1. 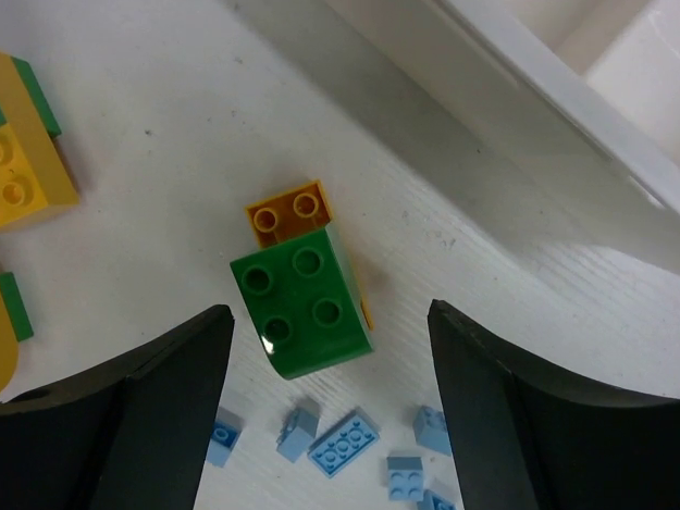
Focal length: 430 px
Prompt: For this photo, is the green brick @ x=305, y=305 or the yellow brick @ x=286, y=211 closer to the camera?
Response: the green brick

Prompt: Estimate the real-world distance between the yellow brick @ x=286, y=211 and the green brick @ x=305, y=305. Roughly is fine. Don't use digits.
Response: five centimetres

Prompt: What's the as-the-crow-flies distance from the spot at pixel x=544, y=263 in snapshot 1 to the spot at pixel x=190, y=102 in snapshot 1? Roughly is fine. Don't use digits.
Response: sixteen centimetres

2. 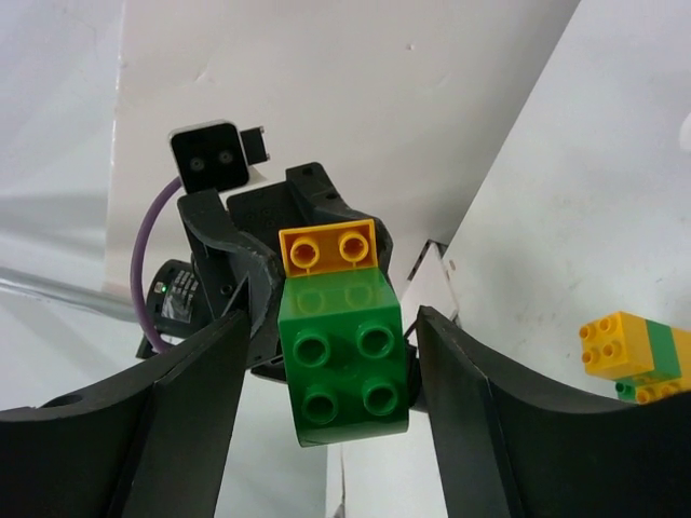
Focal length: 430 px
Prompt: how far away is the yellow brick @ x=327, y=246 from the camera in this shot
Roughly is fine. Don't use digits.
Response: fourteen centimetres

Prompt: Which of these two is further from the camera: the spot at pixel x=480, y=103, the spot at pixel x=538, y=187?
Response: the spot at pixel x=480, y=103

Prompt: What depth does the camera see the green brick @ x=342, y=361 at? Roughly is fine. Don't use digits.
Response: twelve centimetres

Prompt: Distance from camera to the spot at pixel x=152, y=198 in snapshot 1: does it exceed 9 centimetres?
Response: yes

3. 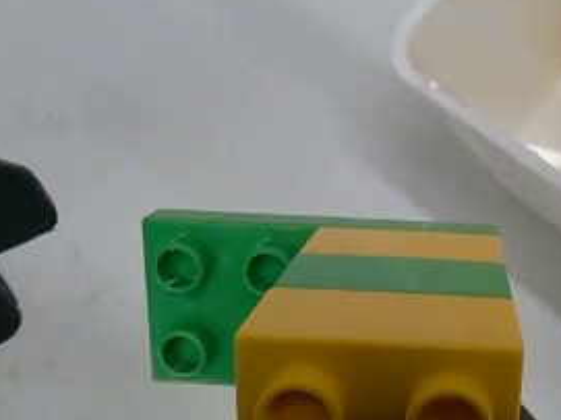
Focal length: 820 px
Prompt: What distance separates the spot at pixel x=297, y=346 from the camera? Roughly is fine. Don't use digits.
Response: nine centimetres

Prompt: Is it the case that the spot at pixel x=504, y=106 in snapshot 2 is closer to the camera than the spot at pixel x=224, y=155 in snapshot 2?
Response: no

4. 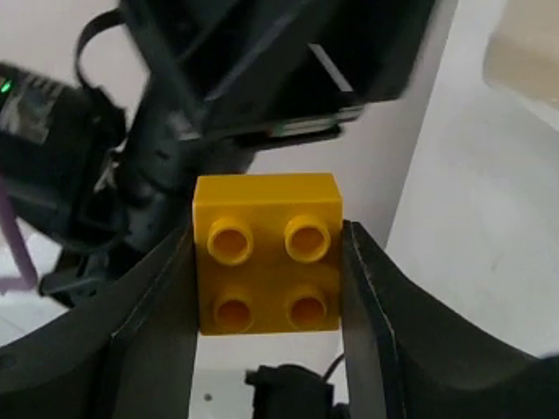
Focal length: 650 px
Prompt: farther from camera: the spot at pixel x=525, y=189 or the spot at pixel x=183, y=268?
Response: the spot at pixel x=525, y=189

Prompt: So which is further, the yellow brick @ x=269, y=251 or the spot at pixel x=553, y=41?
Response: the spot at pixel x=553, y=41

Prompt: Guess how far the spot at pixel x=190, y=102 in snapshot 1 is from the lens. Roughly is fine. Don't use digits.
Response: eighteen centimetres

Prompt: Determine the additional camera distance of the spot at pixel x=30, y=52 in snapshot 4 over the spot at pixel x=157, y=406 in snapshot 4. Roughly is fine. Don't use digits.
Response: sixty-four centimetres

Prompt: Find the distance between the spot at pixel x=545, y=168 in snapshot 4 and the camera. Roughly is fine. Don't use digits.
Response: forty-three centimetres

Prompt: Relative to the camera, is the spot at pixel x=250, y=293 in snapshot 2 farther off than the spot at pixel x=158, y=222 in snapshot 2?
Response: no

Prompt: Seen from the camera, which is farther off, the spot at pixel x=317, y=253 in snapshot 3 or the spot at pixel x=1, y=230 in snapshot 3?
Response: the spot at pixel x=1, y=230 in snapshot 3

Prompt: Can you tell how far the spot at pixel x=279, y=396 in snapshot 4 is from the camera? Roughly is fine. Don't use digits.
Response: fifty-four centimetres

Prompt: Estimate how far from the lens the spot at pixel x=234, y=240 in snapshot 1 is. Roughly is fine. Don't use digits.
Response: nineteen centimetres

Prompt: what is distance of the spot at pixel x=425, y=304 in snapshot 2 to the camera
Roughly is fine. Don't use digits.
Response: seventy centimetres

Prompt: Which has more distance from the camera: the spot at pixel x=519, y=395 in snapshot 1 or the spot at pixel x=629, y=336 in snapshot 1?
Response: the spot at pixel x=629, y=336 in snapshot 1

